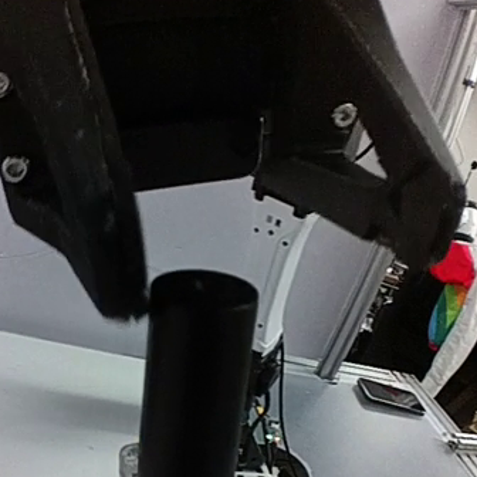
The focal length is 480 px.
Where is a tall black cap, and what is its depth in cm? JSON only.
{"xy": [200, 311], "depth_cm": 6.1}
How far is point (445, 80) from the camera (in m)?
0.659
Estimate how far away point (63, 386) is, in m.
0.650
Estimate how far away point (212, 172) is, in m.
0.135
